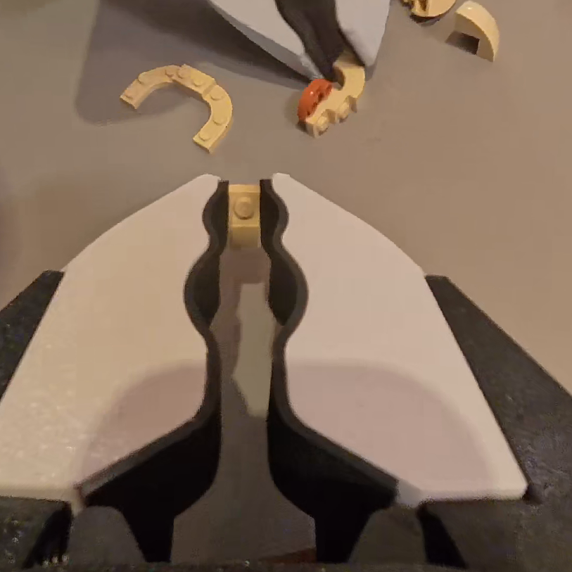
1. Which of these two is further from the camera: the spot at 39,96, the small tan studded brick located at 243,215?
spot at 39,96
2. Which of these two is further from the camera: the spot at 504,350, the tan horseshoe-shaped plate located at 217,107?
tan horseshoe-shaped plate located at 217,107
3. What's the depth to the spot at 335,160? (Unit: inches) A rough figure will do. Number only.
8
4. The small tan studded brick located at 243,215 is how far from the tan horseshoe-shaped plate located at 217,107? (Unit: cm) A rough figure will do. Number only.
8
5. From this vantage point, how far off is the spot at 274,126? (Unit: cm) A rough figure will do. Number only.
20
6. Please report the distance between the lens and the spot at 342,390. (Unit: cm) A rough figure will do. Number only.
8
